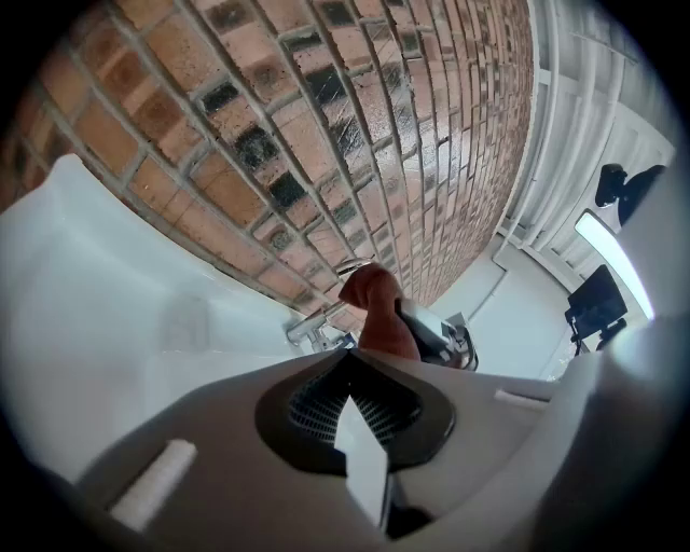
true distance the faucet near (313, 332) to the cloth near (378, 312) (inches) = 10
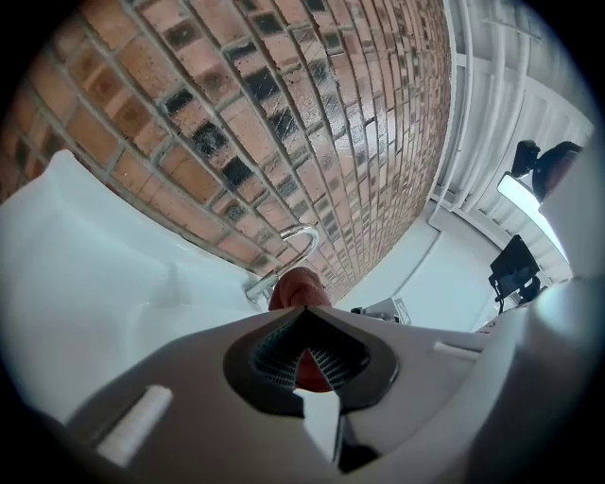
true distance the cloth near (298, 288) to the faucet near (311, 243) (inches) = 8
